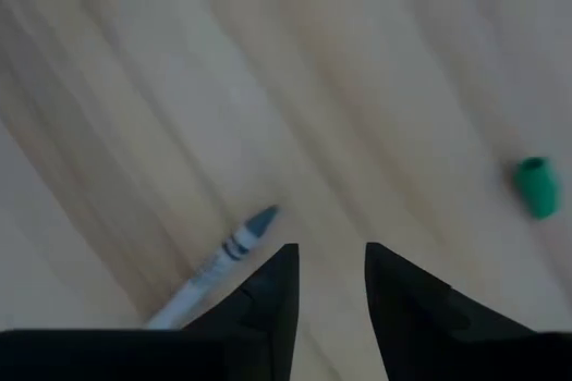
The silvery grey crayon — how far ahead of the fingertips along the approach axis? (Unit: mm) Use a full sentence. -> Ignoring sideways offset, the silvery grey crayon is ahead of the fingertips along the approach axis by 24 millimetres.
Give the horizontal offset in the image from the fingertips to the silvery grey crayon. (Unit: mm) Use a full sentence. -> I need to move sideways to line up with the silvery grey crayon, and the move is 32 millimetres to the left.
